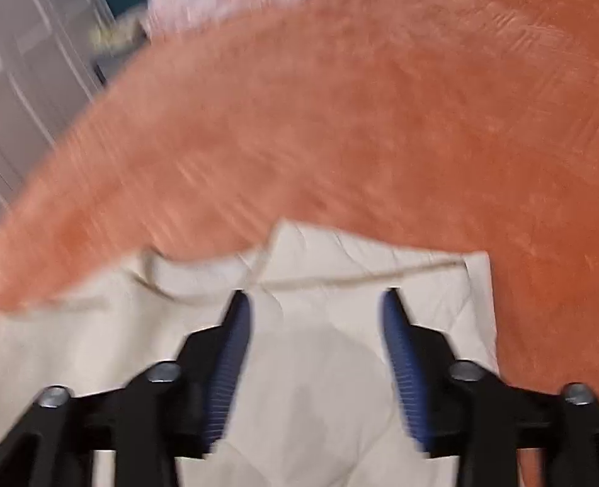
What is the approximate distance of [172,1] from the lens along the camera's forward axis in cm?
122.3

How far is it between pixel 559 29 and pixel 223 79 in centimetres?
70.3

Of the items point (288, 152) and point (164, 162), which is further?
point (164, 162)

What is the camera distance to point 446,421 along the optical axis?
0.070 metres

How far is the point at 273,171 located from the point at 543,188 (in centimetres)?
32.7

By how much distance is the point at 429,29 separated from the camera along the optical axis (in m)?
0.650

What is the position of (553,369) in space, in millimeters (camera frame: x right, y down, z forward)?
(183, 99, 231)

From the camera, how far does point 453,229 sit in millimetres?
348

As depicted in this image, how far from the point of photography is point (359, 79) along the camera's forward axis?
58.8 centimetres

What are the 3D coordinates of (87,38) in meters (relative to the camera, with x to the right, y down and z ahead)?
(-1.159, -1.053, 1.646)

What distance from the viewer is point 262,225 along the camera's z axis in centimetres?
43.8

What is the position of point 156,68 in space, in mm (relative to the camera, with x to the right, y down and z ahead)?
(-435, -508, 1021)

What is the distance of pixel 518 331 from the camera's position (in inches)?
10.31

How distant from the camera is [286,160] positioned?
19.82 inches

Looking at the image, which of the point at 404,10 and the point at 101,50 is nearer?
the point at 404,10

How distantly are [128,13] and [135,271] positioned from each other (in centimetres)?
186.8

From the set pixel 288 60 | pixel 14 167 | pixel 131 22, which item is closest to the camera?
pixel 288 60

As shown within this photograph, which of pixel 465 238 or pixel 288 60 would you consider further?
pixel 288 60

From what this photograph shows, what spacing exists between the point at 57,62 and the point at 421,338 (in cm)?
201.7

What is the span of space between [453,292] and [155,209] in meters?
0.416

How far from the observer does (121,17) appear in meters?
1.759

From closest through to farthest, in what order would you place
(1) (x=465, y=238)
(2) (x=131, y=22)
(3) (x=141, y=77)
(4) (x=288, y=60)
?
1. (1) (x=465, y=238)
2. (4) (x=288, y=60)
3. (3) (x=141, y=77)
4. (2) (x=131, y=22)

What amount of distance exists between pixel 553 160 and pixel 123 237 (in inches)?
21.96
